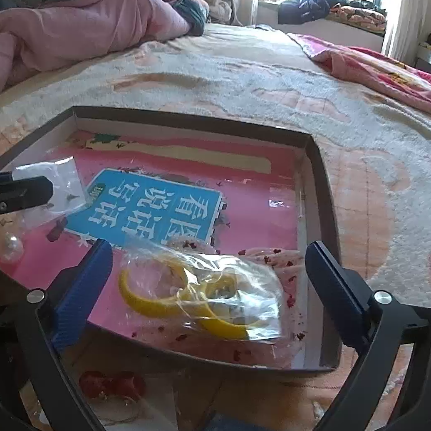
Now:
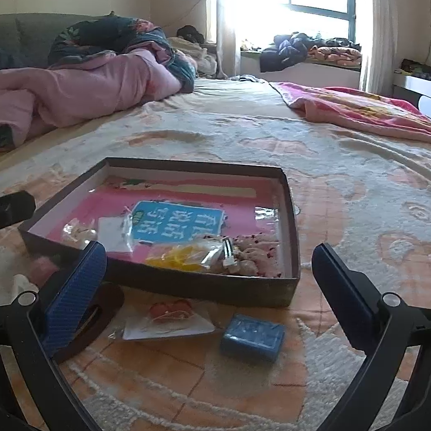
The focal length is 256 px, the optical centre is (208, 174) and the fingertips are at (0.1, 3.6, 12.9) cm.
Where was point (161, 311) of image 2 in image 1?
[94, 390]
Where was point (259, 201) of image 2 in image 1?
[275, 181]
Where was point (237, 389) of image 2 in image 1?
out of view
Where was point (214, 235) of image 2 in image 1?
[201, 242]
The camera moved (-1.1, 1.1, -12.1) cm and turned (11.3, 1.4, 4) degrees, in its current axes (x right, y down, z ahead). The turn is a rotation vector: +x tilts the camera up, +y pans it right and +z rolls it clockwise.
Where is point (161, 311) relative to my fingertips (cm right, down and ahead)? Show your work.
In image 1: (94, 390)
Lens distortion: too large to triangulate
Depth ≈ 17.8 cm
Right of the camera ≈ -3.7 cm
Down from the camera ≈ 10.7 cm
From the fingertips = (right, down, depth) − fingertips = (-3.7, 10.7, 17.8) − (0.1, 3.6, 12.9) = (-3.8, 7.1, 4.9) cm
Between the fingers? no
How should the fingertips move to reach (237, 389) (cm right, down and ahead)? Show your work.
In image 1: out of view, so can't triangulate
Depth ≈ 12.9 cm
Right of the camera ≈ 2.0 cm
Down from the camera ≈ 14.8 cm
From the fingertips = (right, down, depth) − fingertips = (2.0, 14.8, 12.9) − (0.1, 3.6, 12.9) = (1.9, 11.2, 0.0) cm
Between the fingers? no
